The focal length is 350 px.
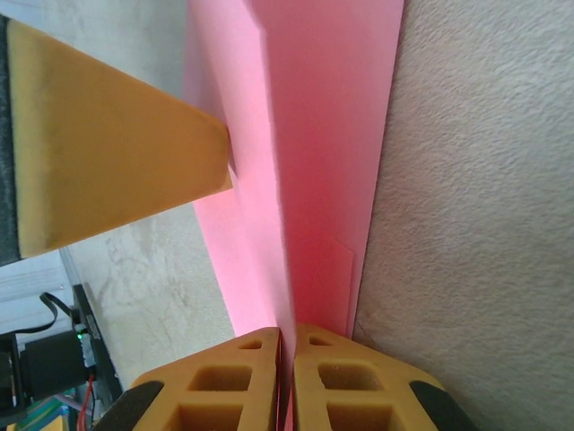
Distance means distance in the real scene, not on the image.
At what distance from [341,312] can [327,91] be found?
0.051 m

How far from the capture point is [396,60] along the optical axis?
0.218ft

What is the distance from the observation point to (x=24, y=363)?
35.8 centimetres

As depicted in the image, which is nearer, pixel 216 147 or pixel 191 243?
pixel 216 147

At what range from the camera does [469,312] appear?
62mm

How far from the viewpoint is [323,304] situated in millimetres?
88

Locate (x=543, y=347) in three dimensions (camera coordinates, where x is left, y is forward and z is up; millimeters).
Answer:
(-39, 53, -20)

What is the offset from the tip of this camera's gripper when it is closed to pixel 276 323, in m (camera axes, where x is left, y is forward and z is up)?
(0.003, 0.004, 0.003)

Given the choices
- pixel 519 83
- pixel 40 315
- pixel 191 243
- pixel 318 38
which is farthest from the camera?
pixel 40 315

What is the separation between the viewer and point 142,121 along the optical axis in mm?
65

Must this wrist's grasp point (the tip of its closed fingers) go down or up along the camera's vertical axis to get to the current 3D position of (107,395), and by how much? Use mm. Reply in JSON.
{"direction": "down", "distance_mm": 151}

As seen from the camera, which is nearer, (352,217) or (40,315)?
(352,217)

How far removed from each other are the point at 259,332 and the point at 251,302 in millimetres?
35

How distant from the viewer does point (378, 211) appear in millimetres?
74

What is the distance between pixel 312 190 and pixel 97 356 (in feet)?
1.282

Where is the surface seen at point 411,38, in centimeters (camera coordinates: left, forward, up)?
(-2.3, 6.4, 3.2)

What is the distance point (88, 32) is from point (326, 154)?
264 mm

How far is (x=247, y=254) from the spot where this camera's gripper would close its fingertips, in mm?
33

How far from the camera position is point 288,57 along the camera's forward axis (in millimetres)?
78

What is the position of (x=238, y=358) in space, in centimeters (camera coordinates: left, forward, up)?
(1.0, 7.2, -3.0)

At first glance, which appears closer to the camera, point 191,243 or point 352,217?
point 352,217

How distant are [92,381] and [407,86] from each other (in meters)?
0.453

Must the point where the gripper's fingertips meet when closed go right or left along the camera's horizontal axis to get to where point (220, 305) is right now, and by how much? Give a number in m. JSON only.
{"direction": "left", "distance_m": 0.027}

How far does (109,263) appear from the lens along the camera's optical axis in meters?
0.305

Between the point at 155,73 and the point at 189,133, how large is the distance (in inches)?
4.31

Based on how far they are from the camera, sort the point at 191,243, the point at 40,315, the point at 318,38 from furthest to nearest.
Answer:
the point at 40,315 > the point at 191,243 > the point at 318,38

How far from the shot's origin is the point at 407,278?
0.071 meters
